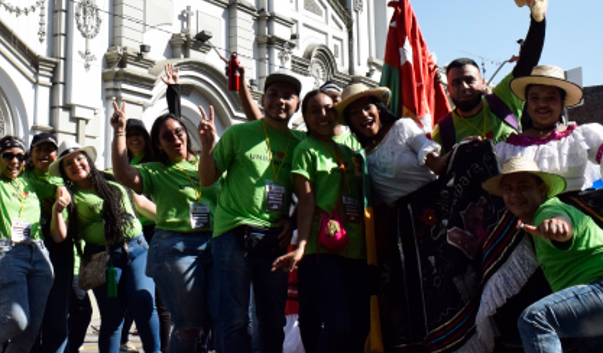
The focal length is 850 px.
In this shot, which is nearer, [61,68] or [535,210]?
[535,210]

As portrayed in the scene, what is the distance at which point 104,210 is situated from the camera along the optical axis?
6021 mm

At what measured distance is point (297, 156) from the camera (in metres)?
4.87

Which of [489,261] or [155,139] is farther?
[155,139]

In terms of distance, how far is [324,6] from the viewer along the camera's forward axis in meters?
24.9

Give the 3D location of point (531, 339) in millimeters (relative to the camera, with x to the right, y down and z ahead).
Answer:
(1072, 762, 4077)

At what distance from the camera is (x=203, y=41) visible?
19380 mm

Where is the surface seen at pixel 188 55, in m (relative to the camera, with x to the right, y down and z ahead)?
(-2.54, -2.72, 19.12)

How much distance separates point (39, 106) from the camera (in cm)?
1559

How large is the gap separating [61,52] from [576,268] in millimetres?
13533

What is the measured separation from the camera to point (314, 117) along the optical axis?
5.01m

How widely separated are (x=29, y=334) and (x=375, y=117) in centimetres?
256

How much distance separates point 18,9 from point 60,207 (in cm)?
1059

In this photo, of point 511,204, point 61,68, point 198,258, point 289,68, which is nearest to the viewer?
point 511,204

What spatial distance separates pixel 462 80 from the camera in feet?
18.1

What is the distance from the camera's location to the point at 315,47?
24010 mm

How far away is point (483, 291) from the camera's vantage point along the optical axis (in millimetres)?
4534

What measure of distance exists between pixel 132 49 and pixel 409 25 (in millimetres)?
11968

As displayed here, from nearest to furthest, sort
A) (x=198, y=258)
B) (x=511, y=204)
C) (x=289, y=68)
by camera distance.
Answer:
(x=511, y=204) → (x=198, y=258) → (x=289, y=68)

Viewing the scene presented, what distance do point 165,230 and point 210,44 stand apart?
14.8 m

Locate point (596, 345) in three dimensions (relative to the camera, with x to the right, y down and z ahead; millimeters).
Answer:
(1467, 841, 4369)

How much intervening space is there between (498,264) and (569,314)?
0.55 metres

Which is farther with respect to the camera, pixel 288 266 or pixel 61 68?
pixel 61 68
